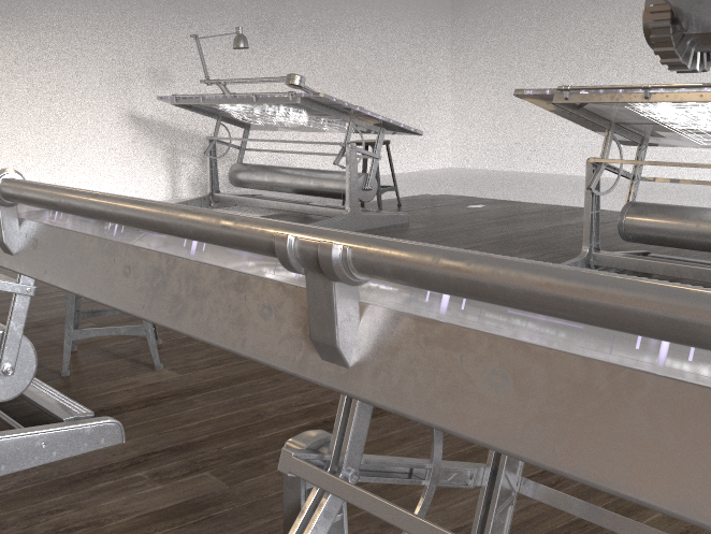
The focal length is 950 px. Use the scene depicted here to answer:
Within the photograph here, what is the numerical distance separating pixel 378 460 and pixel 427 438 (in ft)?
5.19

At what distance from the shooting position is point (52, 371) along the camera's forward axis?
332 centimetres

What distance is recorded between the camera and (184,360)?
3427 millimetres

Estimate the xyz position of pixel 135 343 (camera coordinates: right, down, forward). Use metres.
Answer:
(-0.86, 0.30, 3.66)

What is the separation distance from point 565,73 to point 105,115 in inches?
172

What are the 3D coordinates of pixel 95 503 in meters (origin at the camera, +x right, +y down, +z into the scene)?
(-0.63, 0.57, 2.25)

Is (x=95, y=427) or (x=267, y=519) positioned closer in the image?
(x=267, y=519)

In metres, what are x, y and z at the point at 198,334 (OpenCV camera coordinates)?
(-0.08, 0.03, 0.48)

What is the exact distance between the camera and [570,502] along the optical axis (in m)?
1.18

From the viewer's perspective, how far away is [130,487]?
2345 millimetres

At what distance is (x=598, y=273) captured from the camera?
0.95ft

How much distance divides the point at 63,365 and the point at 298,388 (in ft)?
2.79

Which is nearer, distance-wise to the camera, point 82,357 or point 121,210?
point 121,210

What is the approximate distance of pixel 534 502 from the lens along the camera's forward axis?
2255 millimetres

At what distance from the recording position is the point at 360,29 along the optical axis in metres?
9.49

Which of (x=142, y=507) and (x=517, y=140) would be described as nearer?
(x=142, y=507)

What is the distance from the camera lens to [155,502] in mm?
2260

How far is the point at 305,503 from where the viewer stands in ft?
3.42

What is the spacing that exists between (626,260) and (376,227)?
2245 millimetres

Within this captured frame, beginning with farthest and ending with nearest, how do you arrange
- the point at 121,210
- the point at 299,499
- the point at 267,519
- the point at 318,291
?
the point at 267,519
the point at 299,499
the point at 121,210
the point at 318,291

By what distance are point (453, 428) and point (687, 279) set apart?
14.8ft

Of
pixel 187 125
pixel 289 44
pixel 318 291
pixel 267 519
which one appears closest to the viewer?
pixel 318 291

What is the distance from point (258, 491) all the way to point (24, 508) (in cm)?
56
